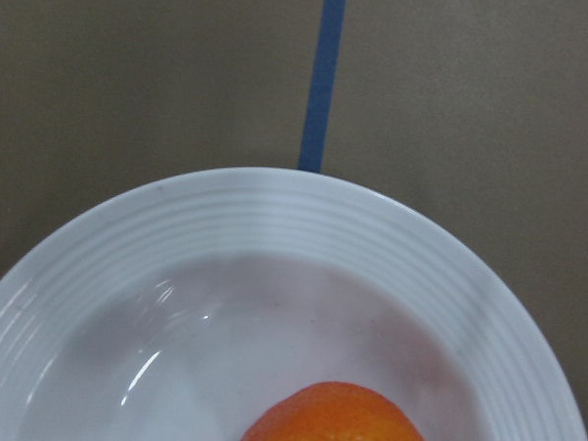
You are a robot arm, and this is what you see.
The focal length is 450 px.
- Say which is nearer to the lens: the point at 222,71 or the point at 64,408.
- the point at 64,408
